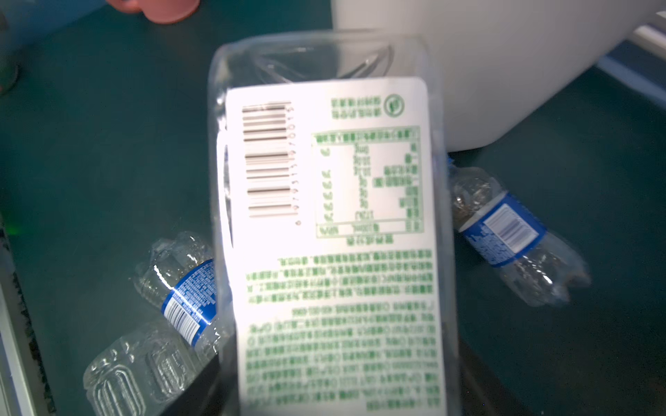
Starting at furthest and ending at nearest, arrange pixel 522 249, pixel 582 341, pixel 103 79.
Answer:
pixel 103 79, pixel 582 341, pixel 522 249

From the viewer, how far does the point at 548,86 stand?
178mm

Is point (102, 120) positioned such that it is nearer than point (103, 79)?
Yes

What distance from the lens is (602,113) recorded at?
301mm

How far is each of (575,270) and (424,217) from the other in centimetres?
22.3

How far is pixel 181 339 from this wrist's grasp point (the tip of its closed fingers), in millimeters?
184

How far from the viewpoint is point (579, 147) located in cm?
28.6

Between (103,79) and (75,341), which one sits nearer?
(75,341)

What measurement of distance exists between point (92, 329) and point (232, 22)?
422mm

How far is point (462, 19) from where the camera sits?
0.405 feet

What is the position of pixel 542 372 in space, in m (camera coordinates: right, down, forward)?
(0.188, 0.155, 0.211)

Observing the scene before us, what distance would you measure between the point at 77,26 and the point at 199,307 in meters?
0.518

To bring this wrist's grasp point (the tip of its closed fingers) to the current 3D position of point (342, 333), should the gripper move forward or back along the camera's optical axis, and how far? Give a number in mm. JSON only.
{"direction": "back", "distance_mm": 39}

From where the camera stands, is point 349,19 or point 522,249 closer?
point 349,19

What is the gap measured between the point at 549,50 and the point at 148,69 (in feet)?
1.554

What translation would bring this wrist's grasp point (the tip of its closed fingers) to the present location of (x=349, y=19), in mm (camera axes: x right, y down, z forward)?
(10, -148, 46)

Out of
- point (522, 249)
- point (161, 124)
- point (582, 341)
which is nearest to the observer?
point (522, 249)

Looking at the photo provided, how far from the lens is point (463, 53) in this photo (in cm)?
14.4

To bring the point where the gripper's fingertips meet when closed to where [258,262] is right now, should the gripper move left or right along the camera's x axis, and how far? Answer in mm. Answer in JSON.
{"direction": "left", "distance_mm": 17}

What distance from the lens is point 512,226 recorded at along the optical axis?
0.199 metres

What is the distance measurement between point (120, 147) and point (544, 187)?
52.9 cm

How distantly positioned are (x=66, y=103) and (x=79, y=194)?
150mm

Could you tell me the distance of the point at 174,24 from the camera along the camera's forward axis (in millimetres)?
383

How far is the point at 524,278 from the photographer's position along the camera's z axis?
0.653 ft

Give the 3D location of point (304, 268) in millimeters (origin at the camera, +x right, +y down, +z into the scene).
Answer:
(-8, 17, 56)

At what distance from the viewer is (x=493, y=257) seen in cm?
21.1

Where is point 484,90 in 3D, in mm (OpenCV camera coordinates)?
(112, -71, 175)
